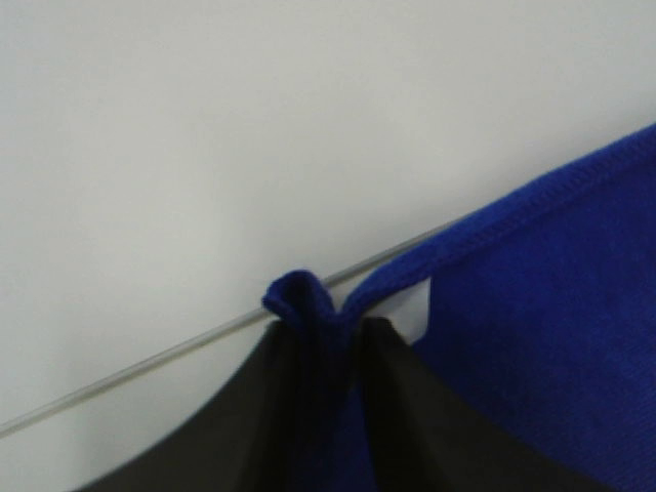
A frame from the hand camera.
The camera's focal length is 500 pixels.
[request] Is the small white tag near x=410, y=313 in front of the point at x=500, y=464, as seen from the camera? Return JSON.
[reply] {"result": false}
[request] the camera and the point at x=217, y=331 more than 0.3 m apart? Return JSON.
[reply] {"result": false}
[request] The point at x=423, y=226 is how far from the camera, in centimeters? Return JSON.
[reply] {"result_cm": 18.1}
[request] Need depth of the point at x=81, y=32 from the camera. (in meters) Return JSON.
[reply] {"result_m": 0.253}
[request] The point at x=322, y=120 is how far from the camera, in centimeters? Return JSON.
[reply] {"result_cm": 21.0}
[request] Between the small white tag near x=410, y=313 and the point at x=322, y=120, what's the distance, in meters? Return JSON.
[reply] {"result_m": 0.096}
